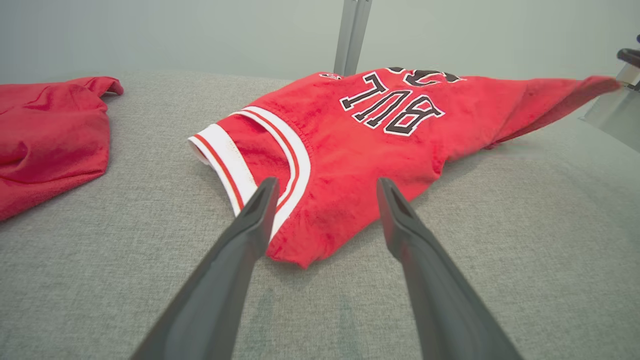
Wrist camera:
Q: Measure the spot at pixel (362, 85) to the spot at pixel (404, 131), straight line.
[A] 25 millimeters [B] 73 millimeters [C] 43 millimeters
A: [B]
Q: Of the spot at pixel (362, 85) and the spot at pixel (404, 131), which sits deeper in the scene?
[A] the spot at pixel (362, 85) [B] the spot at pixel (404, 131)
A: [A]
Q: Depth to the spot at pixel (405, 75), please.
[A] 511 millimeters [B] 270 millimeters [C] 967 millimeters
A: [B]
Q: distance camera the spot at pixel (260, 155)
[A] 110 millimeters [B] 198 millimeters
A: [B]
Q: Would you say the spot at pixel (172, 129) sits under 100 millimeters away from the camera?
[A] Yes [B] No
A: [B]
Q: Where along the depth axis is the spot at pixel (551, 292), counting from the camera?
[A] 42 millimeters [B] 108 millimeters [C] 173 millimeters [D] 67 millimeters
A: [C]
Q: What's the as-the-crow-flies distance from the spot at pixel (260, 155) to the spot at pixel (551, 292)?
[A] 246 millimeters [B] 502 millimeters [C] 351 millimeters
A: [A]
